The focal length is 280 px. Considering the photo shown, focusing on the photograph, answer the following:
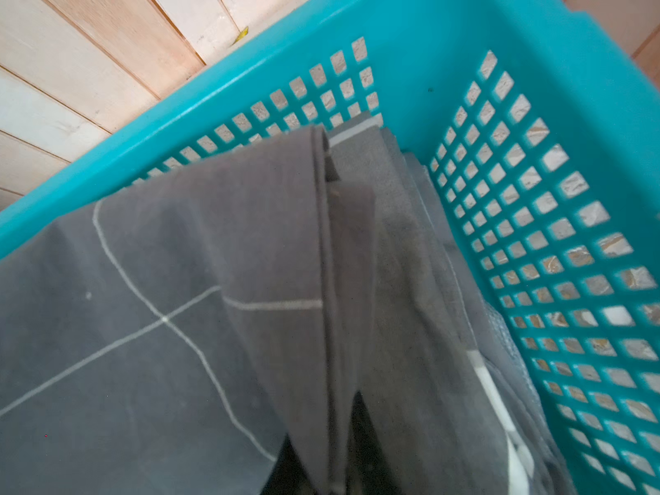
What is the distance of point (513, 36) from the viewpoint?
88 mm

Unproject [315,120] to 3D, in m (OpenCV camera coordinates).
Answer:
(-0.007, -0.063, 0.147)

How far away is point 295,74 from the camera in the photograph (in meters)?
0.125

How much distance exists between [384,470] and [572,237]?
0.095 m

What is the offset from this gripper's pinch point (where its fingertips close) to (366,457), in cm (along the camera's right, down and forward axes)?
(0.5, -0.5, -3.2)

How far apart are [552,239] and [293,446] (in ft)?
0.370

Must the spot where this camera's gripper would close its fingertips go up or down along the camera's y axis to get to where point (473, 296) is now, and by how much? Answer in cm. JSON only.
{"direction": "up", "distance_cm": 2.7}

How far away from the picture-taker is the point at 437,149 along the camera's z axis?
159 mm

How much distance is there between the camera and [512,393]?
0.393ft

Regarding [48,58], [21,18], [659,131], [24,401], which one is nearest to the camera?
[659,131]

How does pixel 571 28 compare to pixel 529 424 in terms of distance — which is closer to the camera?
pixel 571 28

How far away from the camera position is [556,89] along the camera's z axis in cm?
8.1

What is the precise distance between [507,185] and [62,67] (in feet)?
1.197

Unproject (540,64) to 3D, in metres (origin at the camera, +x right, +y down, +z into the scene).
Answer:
(0.065, -0.052, 0.083)

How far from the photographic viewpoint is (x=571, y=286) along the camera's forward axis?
4.20 inches

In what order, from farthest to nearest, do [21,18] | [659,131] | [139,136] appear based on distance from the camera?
1. [21,18]
2. [139,136]
3. [659,131]

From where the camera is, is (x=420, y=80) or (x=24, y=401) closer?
(x=24, y=401)

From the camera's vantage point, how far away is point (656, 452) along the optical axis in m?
0.094

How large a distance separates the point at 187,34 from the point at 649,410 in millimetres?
380

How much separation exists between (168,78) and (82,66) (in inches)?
2.68

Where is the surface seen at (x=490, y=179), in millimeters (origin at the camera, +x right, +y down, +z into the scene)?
(75, -29, 126)

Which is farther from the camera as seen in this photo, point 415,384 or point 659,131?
point 415,384

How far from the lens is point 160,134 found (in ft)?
0.417

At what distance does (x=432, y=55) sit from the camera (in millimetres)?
123

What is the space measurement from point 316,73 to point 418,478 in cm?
16.5

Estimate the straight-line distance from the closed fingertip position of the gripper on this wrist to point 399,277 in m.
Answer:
0.058

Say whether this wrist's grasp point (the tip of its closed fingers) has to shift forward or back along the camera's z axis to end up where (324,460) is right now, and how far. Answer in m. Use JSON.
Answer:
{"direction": "back", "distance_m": 0.031}
